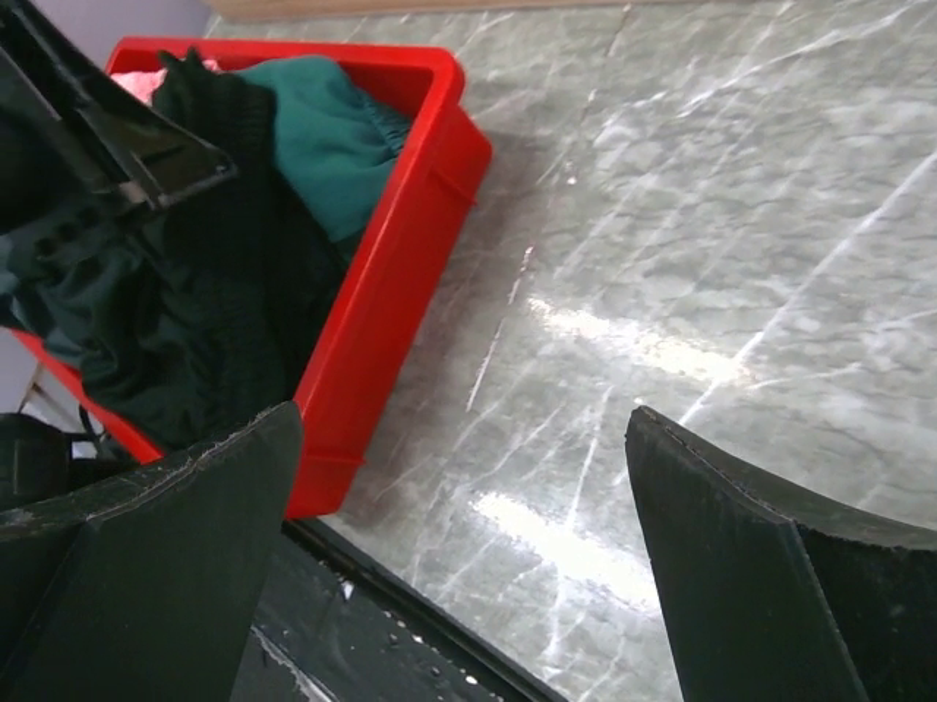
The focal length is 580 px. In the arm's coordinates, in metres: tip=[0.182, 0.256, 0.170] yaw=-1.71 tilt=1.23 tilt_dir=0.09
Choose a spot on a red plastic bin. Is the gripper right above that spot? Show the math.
Red plastic bin: pixel (412, 234)
Going straight down, the gripper lands at: (647, 466)
Error right in the picture ≈ -0.107 m
Error up in the picture ≈ 0.127 m
Picture right, in the arm's axes = (cos(yaw), sin(yaw)) = (cos(-1.71), sin(-1.71)) = (-0.139, -0.990)
Picture up, in the arm's axes = (-sin(yaw), cos(yaw)) = (0.990, -0.139)
Move = error right * picture right + error up * picture up = -0.107 * (-0.139, -0.990) + 0.127 * (0.990, -0.139) = (0.141, 0.088) m
Goal = tip + move = (0.182, 0.256) + (0.141, 0.088) = (0.323, 0.344) m
Distance to move = sqrt(0.141^2 + 0.088^2) = 0.166 m
Lined up (within 0.02 m)? 0.166 >= 0.02, so no
